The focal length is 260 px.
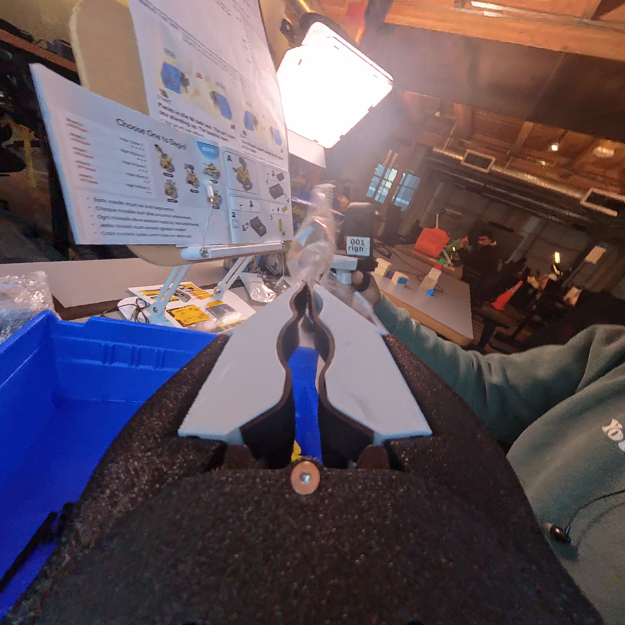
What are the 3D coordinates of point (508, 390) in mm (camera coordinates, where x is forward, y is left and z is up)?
(417, -312, -123)

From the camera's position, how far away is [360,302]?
0.921ft

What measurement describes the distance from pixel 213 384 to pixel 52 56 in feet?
5.81

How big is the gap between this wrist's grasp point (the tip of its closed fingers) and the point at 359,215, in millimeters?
303

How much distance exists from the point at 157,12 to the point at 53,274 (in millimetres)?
405

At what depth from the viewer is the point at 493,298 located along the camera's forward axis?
4105 millimetres

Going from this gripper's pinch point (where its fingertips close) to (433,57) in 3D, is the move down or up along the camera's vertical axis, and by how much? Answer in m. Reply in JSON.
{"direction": "up", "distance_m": 3.150}

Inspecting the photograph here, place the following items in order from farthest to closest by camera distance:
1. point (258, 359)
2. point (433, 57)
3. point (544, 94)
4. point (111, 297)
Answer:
point (433, 57) → point (544, 94) → point (111, 297) → point (258, 359)

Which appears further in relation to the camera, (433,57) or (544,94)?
(433,57)

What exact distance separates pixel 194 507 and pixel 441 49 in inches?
188.43

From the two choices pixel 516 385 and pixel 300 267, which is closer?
pixel 300 267

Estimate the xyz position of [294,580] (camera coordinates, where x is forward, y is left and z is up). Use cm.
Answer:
(4.0, 0.3, -4.1)

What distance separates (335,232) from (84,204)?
0.714 ft

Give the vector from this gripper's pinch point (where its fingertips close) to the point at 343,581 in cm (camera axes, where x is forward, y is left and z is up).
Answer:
(-11.3, -0.5, -5.5)

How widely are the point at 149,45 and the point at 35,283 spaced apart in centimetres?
31.7

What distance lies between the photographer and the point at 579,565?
0.23 metres

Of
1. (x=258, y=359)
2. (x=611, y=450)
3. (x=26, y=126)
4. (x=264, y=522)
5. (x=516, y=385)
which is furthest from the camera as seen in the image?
(x=26, y=126)

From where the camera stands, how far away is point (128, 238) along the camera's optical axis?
257 millimetres

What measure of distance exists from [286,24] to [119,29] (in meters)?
5.09

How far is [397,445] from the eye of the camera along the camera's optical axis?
0.205ft

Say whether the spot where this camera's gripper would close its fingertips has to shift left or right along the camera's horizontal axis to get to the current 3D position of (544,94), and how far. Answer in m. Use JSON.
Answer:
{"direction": "right", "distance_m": 2.520}

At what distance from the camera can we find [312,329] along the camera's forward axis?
43.0 centimetres

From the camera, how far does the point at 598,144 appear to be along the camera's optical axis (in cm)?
423.0

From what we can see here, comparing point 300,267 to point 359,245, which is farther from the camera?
point 359,245

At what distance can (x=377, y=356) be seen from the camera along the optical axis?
3.44 inches

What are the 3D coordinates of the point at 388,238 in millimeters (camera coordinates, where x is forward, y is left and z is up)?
(3499, -1019, 988)

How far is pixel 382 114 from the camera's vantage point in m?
0.76
